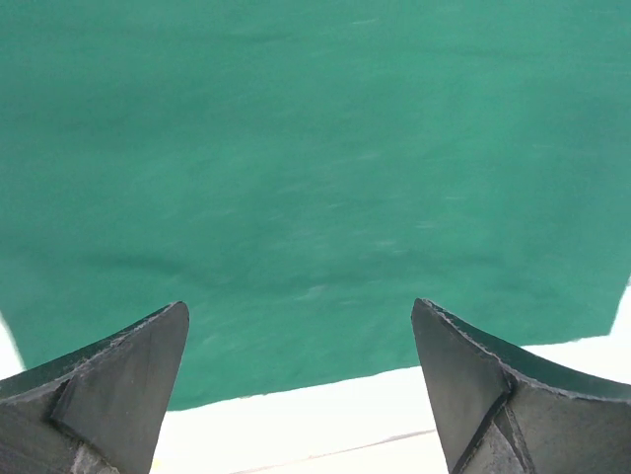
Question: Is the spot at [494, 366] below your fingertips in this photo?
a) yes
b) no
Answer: a

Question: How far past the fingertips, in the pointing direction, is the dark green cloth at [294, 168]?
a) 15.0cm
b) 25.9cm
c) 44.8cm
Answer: a

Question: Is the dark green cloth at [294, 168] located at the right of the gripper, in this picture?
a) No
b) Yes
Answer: a

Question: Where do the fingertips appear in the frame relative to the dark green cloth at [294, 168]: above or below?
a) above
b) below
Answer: b

